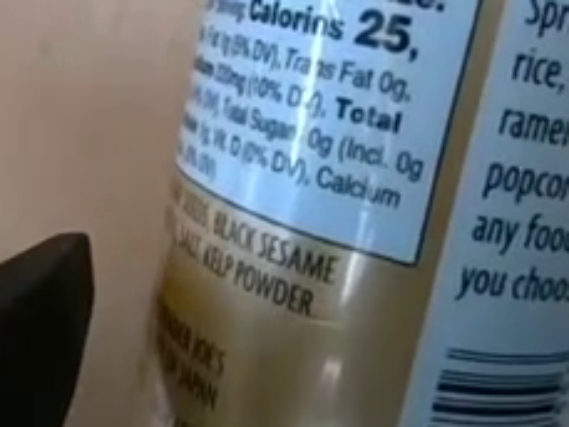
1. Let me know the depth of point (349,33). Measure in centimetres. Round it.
8 centimetres
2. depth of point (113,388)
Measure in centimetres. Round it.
15 centimetres
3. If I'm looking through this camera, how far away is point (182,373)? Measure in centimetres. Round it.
9 centimetres
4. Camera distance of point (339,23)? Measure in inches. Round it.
3 inches
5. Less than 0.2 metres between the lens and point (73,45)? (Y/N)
Y
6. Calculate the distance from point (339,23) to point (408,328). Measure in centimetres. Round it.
3 centimetres
